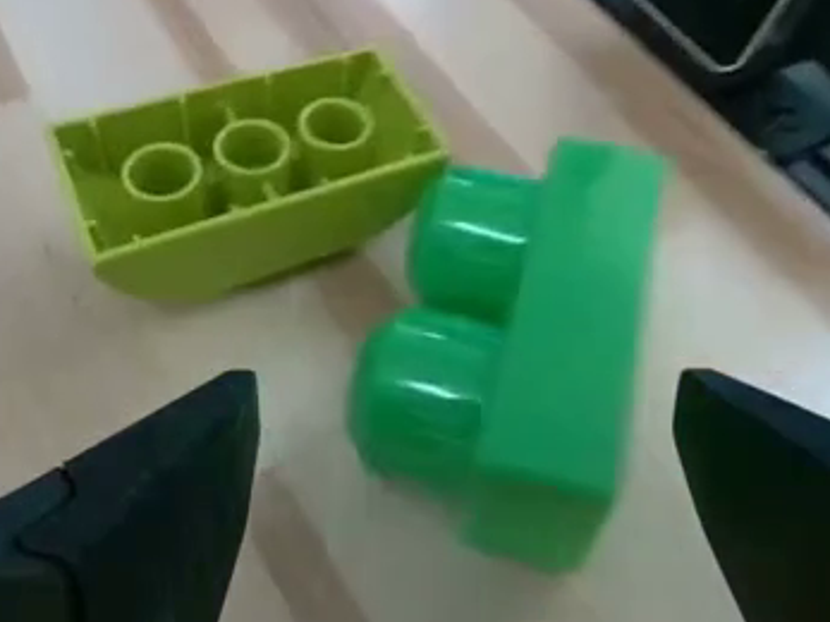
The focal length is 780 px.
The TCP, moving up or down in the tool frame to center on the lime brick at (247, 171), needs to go 3 cm up.
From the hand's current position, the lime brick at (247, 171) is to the left.
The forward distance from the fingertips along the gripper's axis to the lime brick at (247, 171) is 3 cm.
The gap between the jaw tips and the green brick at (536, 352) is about 1 cm.
